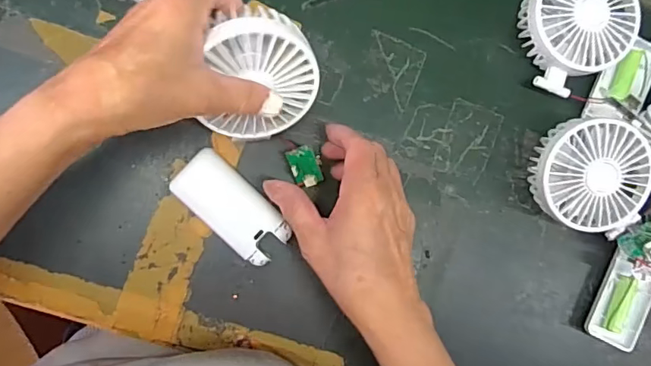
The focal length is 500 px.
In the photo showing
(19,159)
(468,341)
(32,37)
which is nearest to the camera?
(19,159)

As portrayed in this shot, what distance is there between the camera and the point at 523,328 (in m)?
0.424

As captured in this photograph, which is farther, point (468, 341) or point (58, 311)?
point (468, 341)

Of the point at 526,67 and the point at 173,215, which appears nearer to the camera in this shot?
the point at 173,215

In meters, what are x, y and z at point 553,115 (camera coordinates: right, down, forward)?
(0.194, -0.057, 0.425)

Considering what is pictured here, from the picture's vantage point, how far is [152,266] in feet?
1.237

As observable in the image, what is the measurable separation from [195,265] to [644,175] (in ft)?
1.173

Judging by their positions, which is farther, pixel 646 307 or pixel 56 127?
pixel 646 307

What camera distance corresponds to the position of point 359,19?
40.4 cm

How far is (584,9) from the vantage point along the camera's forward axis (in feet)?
1.262

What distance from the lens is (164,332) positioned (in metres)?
0.376

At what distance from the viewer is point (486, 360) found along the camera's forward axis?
417 mm

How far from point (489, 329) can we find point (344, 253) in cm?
18.0

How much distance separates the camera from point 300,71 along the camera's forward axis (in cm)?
32.6

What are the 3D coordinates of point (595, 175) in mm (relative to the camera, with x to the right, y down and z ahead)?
(205, -5, 379)

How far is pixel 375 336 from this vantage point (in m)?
0.316

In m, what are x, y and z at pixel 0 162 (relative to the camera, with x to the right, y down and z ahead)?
(-0.164, -0.011, 0.252)

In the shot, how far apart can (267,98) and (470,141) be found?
187mm

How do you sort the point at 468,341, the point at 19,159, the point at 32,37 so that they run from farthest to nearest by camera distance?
the point at 468,341 → the point at 32,37 → the point at 19,159

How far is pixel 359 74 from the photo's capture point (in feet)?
1.327

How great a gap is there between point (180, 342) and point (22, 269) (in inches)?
4.93

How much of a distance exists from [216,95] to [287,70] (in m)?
0.054

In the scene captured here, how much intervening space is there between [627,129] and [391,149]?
0.178 m
